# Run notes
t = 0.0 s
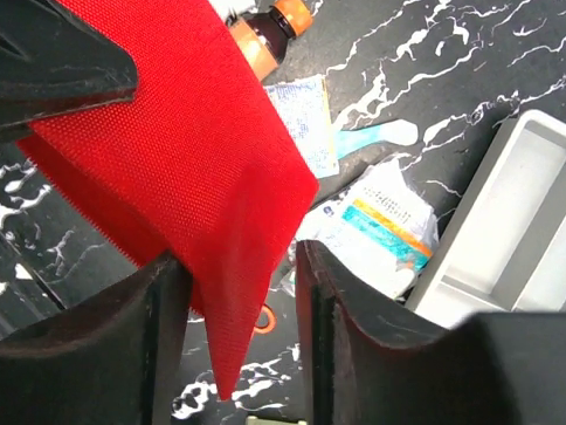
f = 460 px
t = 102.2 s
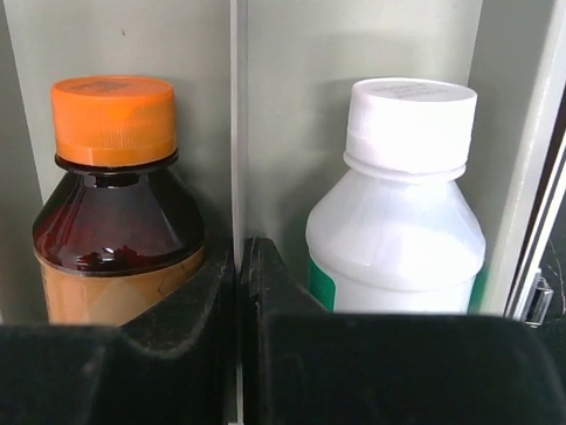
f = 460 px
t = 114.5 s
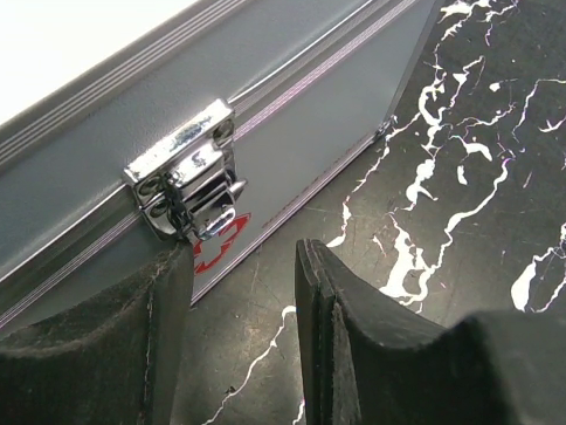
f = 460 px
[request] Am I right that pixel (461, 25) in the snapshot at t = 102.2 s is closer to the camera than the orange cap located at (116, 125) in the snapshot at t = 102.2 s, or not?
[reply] No.
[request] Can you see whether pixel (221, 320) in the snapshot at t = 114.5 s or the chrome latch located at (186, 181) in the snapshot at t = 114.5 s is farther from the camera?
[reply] Pixel (221, 320) in the snapshot at t = 114.5 s.
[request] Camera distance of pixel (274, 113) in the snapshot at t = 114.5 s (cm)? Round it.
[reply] About 13 cm.
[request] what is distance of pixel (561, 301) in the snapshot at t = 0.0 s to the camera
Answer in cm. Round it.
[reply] About 41 cm.
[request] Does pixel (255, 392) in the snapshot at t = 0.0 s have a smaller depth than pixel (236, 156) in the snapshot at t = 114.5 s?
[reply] No.
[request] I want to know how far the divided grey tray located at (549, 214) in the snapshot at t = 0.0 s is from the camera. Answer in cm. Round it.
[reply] About 38 cm.
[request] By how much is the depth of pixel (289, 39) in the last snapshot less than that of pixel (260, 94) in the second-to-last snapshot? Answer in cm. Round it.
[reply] 3 cm.
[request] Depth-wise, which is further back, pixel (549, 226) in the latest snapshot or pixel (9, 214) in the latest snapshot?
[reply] Pixel (549, 226) in the latest snapshot.
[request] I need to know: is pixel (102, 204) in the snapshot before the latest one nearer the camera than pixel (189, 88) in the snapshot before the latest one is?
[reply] Yes.
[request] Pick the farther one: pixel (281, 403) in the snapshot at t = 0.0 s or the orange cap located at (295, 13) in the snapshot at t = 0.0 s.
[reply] Pixel (281, 403) in the snapshot at t = 0.0 s.
